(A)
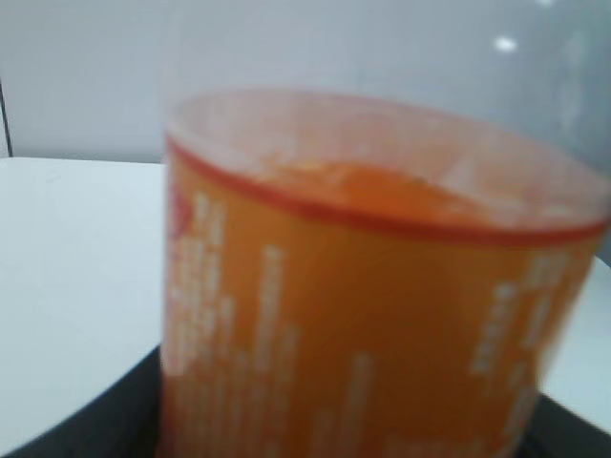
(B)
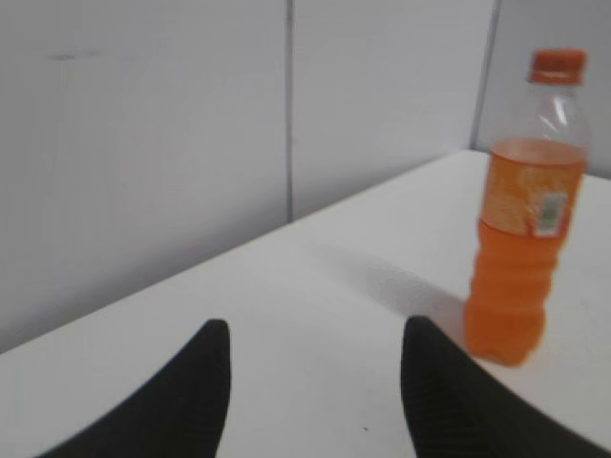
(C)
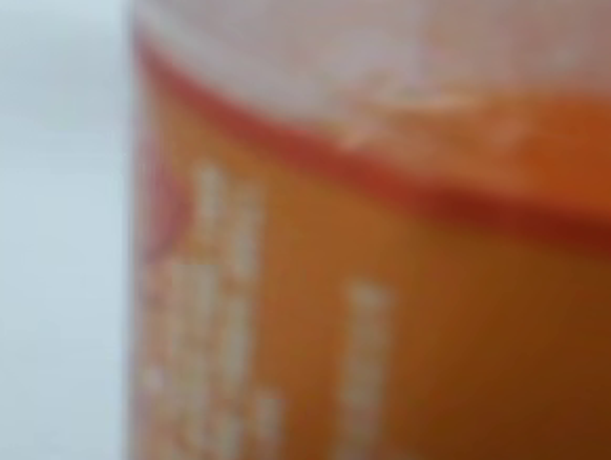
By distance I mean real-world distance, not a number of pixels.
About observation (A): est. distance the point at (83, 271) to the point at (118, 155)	23.5 cm.
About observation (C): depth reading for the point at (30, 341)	33.5 cm.
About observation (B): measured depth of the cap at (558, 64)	31.2 cm.
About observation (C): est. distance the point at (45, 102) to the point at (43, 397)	20.1 cm.
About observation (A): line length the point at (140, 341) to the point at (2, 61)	38.8 cm.
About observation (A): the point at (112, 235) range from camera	40.3 cm.
